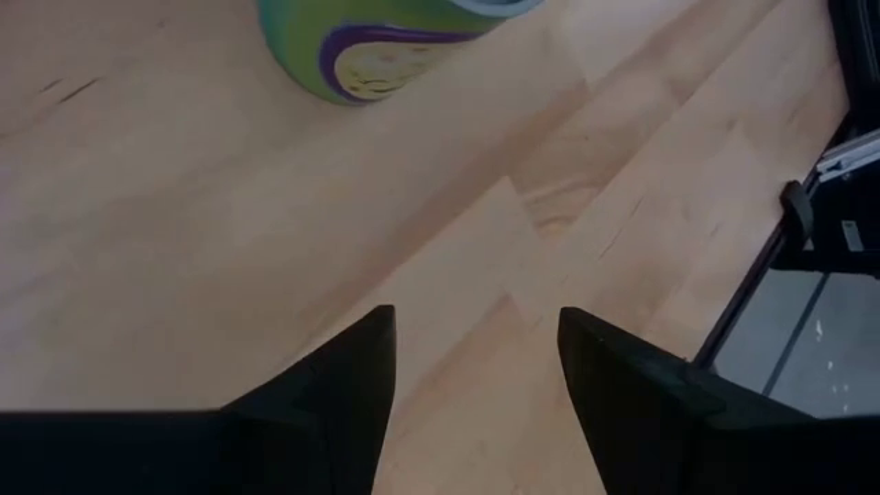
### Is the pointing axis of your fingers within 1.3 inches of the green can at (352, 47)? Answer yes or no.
No.

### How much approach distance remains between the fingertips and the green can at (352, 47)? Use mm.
45 millimetres.

